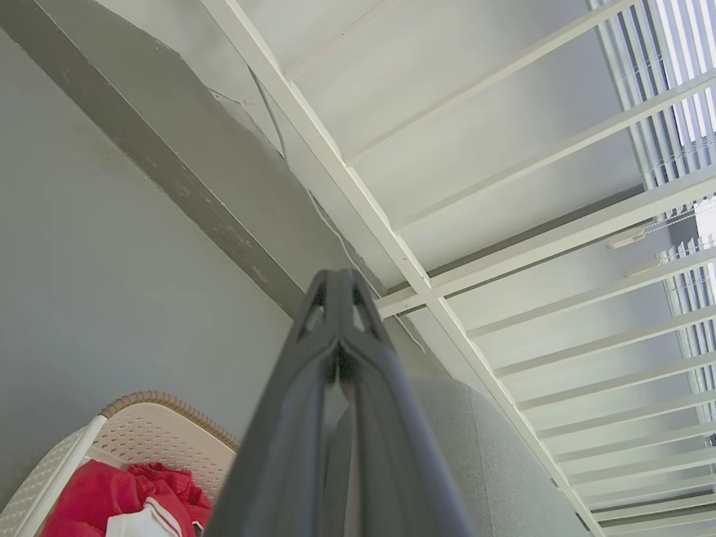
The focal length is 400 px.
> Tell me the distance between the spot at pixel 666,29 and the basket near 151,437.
The basket near 151,437 lies at a distance from the spot at pixel 666,29 of about 0.966 m.
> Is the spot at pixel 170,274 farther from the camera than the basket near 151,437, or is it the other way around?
Of the pair the spot at pixel 170,274 and the basket near 151,437, the one farther out is the spot at pixel 170,274.
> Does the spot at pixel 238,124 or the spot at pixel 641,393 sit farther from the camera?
Seen from the camera, of the spot at pixel 238,124 and the spot at pixel 641,393 the further one is the spot at pixel 641,393.
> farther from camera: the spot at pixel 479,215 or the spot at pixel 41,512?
From the camera's viewpoint, the farther of the spot at pixel 479,215 and the spot at pixel 41,512 is the spot at pixel 479,215.
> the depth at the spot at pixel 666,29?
The z-distance from the camera to the spot at pixel 666,29 is 0.666 m.
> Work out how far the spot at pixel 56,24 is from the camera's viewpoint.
The spot at pixel 56,24 sits 0.497 m from the camera.
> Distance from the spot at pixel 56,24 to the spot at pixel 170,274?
Going straight from the spot at pixel 170,274 to the spot at pixel 56,24 covers 0.390 m.
